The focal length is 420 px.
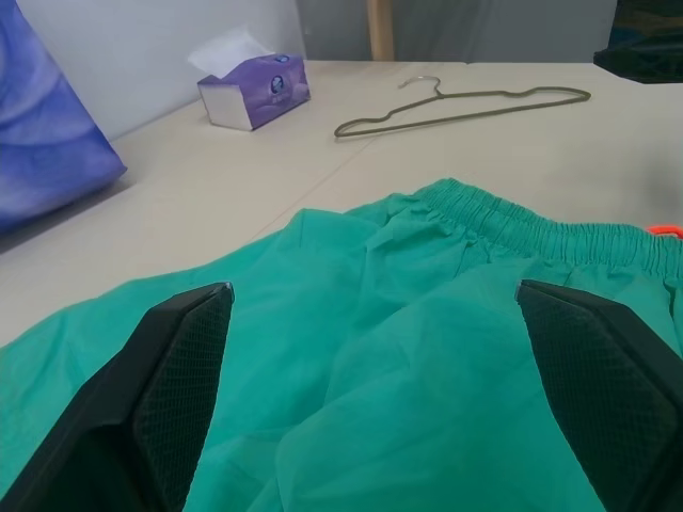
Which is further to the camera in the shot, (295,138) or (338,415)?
(295,138)

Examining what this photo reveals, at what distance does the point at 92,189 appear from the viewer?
1.441ft

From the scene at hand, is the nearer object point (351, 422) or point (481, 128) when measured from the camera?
point (351, 422)

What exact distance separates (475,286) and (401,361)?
0.063m

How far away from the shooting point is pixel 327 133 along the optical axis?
1.640 feet

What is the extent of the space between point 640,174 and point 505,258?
0.165 metres

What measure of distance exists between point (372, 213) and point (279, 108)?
0.332 m

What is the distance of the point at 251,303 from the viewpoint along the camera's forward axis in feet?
0.818

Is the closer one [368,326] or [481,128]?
[368,326]

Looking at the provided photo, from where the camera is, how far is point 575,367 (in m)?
0.079

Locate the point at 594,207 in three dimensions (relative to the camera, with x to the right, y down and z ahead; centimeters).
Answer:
(17.9, -3.3, 29.5)

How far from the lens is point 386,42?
28.10 inches

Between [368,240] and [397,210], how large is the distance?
4.3 cm

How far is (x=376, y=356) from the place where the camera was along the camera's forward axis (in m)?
0.182

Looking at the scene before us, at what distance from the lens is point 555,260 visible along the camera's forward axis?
237 millimetres

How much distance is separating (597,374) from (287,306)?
18.2 centimetres

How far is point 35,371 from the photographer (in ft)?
0.796

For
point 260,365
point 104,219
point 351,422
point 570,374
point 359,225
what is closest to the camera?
point 570,374

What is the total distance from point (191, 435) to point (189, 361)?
1.3 cm

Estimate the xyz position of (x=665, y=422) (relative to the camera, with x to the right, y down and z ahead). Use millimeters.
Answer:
(46, 24, 59)

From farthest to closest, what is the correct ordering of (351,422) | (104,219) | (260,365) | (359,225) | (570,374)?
1. (104,219)
2. (359,225)
3. (260,365)
4. (351,422)
5. (570,374)

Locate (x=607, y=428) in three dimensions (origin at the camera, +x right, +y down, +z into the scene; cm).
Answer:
(4.5, 3.0, 7.0)

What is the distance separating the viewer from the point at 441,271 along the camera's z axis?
0.243 metres
